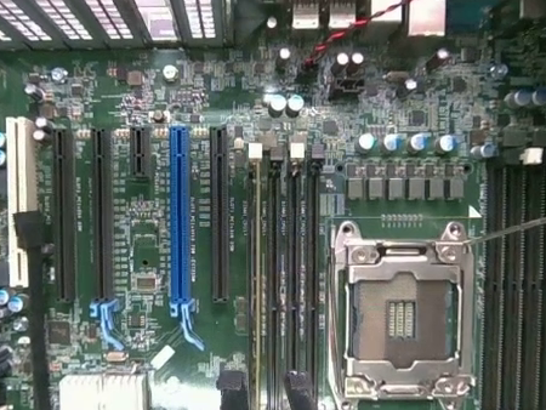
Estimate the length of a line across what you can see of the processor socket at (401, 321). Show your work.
Actual size ≈ 8.3 cm
Endpoints: (401, 241), (401, 398)
Size in the image = 398 - 241 = 157 px
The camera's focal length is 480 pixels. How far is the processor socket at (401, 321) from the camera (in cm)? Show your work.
Distance = focal length × actual size / size in the image = 480 × 8.3 / 157 = 25.4 cm
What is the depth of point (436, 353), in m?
0.251
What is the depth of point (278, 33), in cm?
24.6
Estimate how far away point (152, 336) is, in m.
0.256
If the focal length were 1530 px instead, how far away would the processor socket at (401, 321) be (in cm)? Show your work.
Distance = focal length × actual size / size in the image = 1530 × 8.3 / 157 = 80.9 cm
